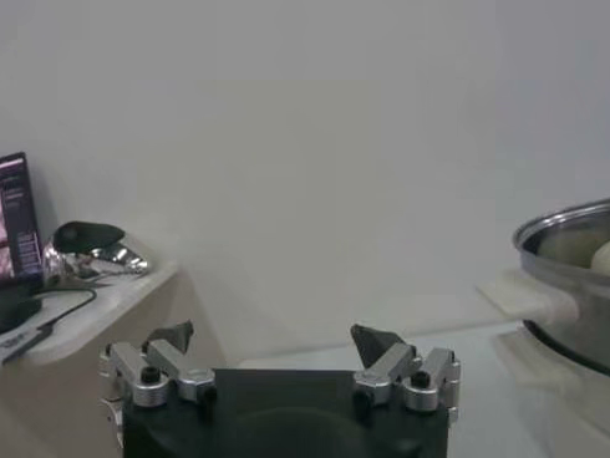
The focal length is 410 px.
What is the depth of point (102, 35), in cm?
71.8
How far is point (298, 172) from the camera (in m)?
0.697
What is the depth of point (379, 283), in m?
0.703
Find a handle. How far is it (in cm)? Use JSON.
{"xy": [525, 299], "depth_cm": 31.2}
